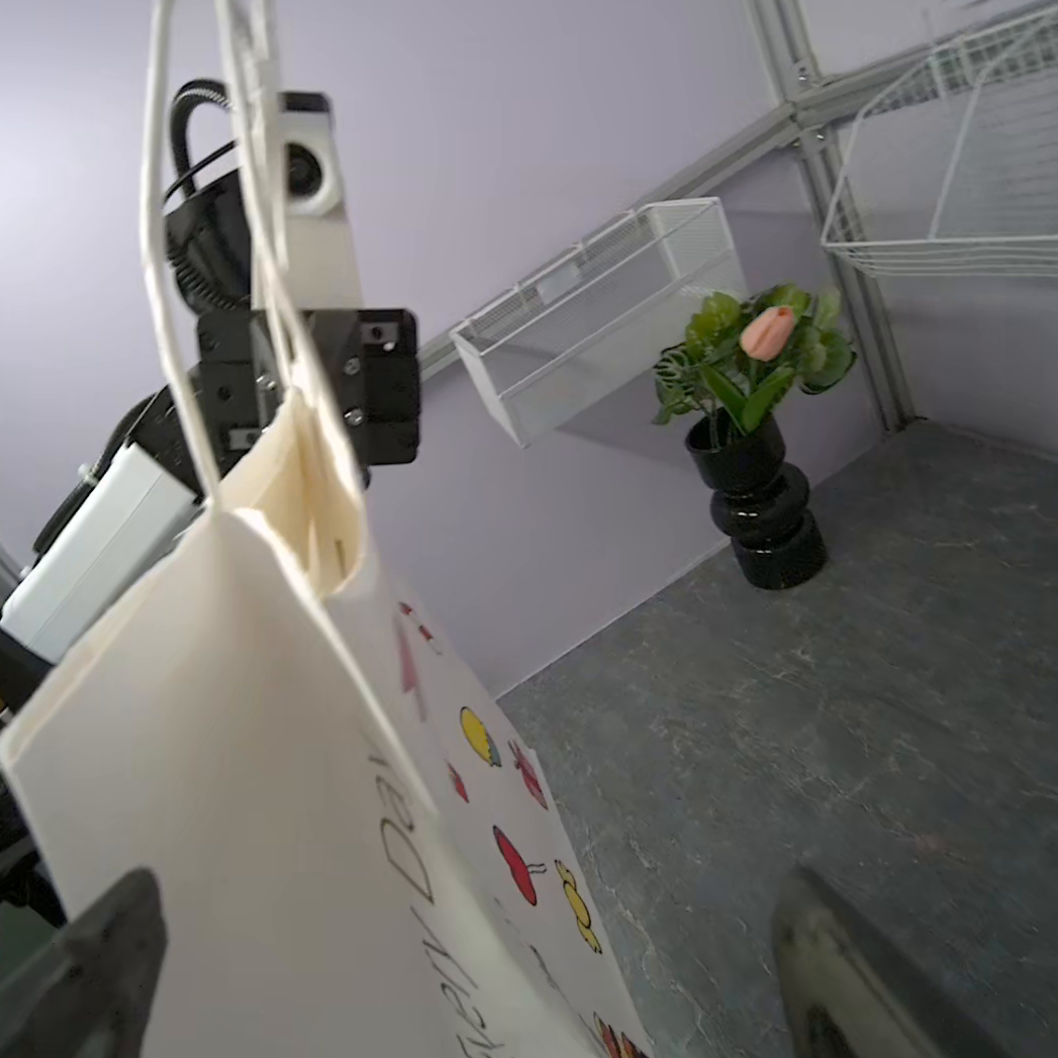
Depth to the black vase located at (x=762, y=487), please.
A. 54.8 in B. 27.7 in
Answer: B.
